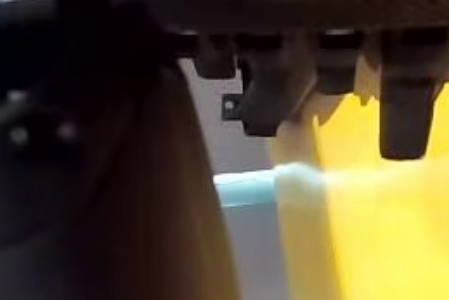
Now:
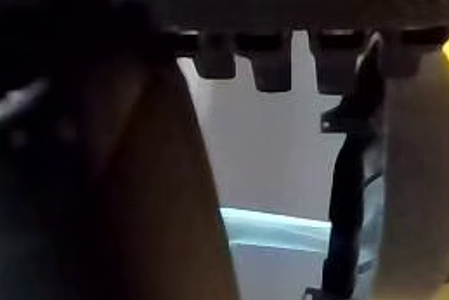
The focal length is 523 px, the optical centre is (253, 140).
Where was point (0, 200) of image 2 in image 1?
on the gripper
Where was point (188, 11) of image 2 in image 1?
on the gripper
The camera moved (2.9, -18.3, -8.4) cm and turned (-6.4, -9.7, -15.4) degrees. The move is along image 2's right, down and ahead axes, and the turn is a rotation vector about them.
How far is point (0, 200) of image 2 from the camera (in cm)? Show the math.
Same point in image 1: it moves with the camera, so can't triangulate
Depth: about 4.5 cm
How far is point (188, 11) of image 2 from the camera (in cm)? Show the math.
Same point in image 1: it moves with the camera, so can't triangulate
Depth: about 7.2 cm
